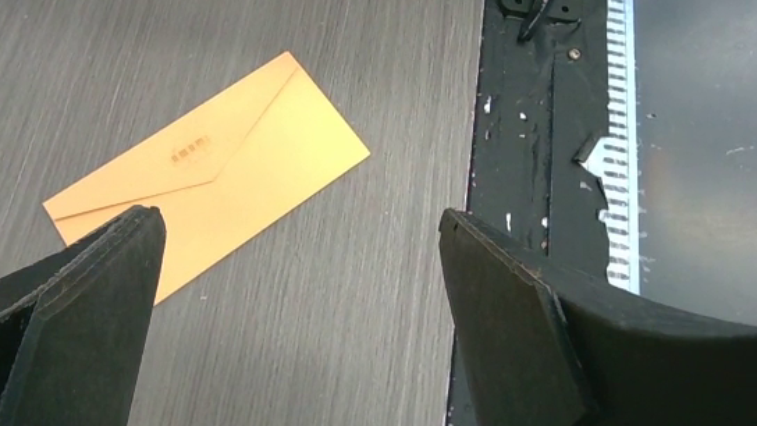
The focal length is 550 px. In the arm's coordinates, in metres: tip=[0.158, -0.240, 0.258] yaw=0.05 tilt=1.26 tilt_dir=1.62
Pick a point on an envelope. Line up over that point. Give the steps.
Envelope: pixel (266, 142)
Where the gripper would land: (303, 310)
Error right in the image: about -0.028 m
Error up in the image: about 0.124 m
Image right, in the arm's axes = (cos(yaw), sin(yaw)) = (cos(0.05), sin(0.05)) = (0.999, 0.050)
Image up, in the arm's axes = (-sin(yaw), cos(yaw)) = (-0.050, 0.999)
Move = error right * image right + error up * image up = -0.028 * (0.999, 0.050) + 0.124 * (-0.050, 0.999) = (-0.034, 0.122) m
Goal = tip + move = (0.158, -0.240) + (-0.034, 0.122) = (0.124, -0.118) m
Distance to move = sqrt((-0.034)^2 + 0.122^2) = 0.127 m
Lined up before the move (within 0.02 m)? 0.127 >= 0.02, so no
